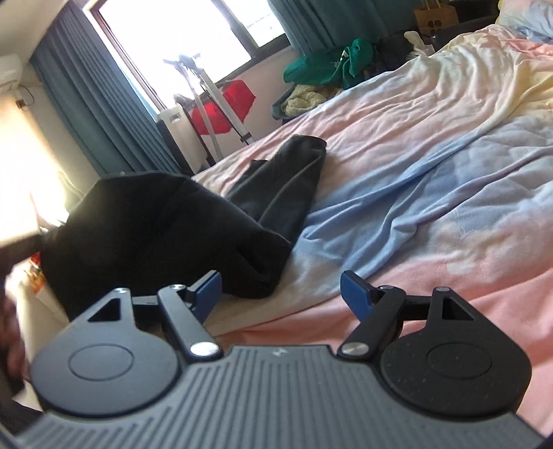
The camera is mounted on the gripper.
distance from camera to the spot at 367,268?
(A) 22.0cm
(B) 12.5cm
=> (A)
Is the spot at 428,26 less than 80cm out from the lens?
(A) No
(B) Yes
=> (A)
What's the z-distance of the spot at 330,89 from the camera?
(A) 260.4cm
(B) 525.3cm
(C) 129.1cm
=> (C)
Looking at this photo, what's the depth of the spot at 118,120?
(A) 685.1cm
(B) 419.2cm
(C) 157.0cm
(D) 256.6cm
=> (C)
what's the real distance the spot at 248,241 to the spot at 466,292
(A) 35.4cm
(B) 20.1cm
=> (B)
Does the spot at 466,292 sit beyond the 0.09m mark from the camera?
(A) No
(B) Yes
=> (B)
